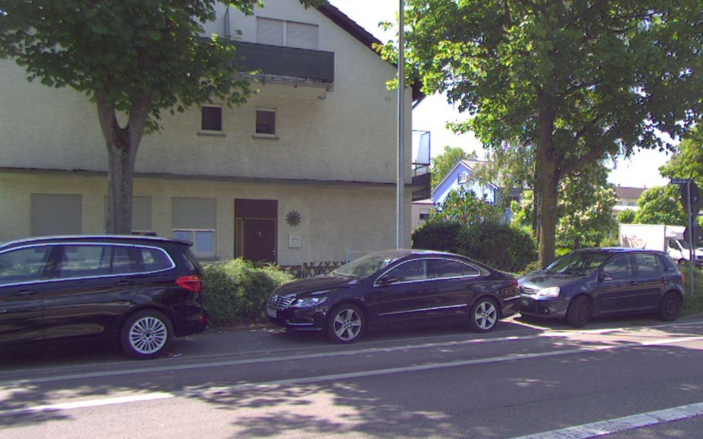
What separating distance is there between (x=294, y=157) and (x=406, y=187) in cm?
386

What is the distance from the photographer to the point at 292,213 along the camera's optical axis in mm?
20268

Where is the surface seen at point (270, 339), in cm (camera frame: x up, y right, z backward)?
(-178, -123, -1004)

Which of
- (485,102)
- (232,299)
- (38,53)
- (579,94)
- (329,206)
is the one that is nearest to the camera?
(38,53)

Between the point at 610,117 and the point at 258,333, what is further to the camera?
the point at 610,117

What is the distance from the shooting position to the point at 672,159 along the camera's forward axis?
3067 centimetres

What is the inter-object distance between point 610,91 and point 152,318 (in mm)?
10999

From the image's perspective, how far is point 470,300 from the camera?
37.1ft

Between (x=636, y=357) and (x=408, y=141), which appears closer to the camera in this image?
(x=636, y=357)

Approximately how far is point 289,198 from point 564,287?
1040 centimetres

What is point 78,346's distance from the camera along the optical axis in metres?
9.36

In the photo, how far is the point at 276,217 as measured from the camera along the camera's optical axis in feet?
66.2

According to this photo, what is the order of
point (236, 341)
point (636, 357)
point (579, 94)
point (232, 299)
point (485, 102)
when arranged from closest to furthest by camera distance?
1. point (636, 357)
2. point (236, 341)
3. point (232, 299)
4. point (579, 94)
5. point (485, 102)

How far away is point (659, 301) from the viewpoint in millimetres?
13065

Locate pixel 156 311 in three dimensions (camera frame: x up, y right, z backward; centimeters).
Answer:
(-121, -263, -899)

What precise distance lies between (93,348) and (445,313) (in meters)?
5.49

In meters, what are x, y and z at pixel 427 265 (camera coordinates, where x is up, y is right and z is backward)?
(-0.75, 1.30, -10.82)

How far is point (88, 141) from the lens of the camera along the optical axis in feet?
61.3

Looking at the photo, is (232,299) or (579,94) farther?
(579,94)

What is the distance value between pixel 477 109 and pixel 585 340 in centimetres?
792

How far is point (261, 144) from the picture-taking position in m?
20.1

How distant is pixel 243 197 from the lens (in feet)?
65.2

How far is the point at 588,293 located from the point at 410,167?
1131 centimetres
